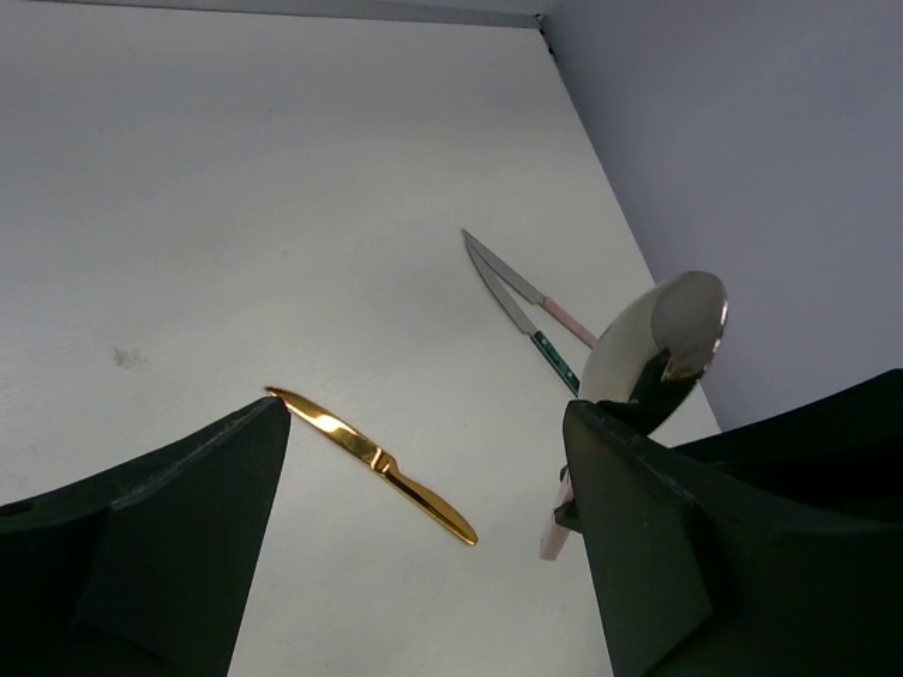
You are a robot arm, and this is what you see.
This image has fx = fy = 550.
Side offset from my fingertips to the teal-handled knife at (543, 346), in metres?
Should be 0.105 metres right.
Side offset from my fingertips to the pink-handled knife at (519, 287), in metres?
Should be 0.081 metres right.
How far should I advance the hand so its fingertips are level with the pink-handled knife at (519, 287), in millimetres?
Approx. 334 millimetres.
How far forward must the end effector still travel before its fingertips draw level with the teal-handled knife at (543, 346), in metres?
Roughly 0.283 metres.
